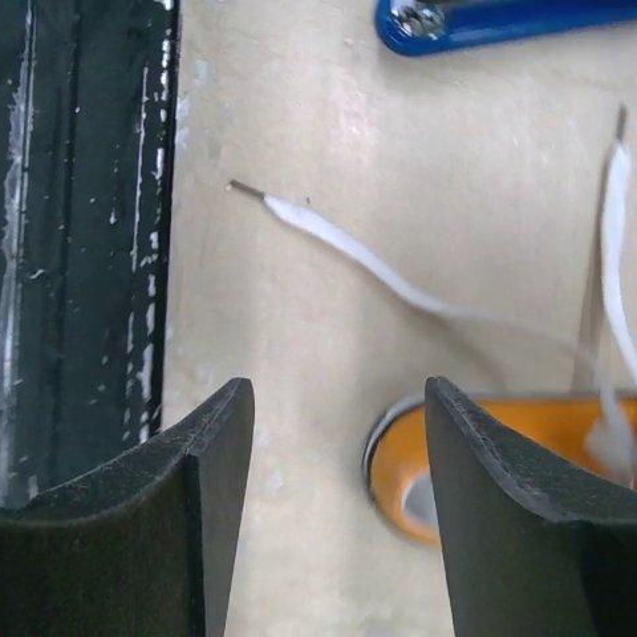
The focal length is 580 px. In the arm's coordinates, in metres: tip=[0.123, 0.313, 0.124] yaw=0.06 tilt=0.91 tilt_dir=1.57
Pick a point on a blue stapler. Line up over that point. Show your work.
Blue stapler: pixel (425, 27)
Spot straight below the gripper: (319, 363)
Offset right in the picture ≈ 0.048 m
Offset up in the picture ≈ 0.154 m
Picture right, in the arm's axes = (cos(yaw), sin(yaw)) = (cos(0.06), sin(0.06)) = (0.998, 0.060)
Picture up, in the arm's axes = (-sin(yaw), cos(yaw)) = (-0.060, 0.998)
Move = offset right · picture right + offset up · picture up = 0.048 · (0.998, 0.060) + 0.154 · (-0.060, 0.998) = (0.039, 0.157) m
Target = tip + move = (0.123, 0.313) + (0.039, 0.157) = (0.162, 0.470) m
Length of the move = √(0.039² + 0.157²) = 0.162 m
Lined up to begin with (within 0.02 m)? 0.162 ≥ 0.02, so no
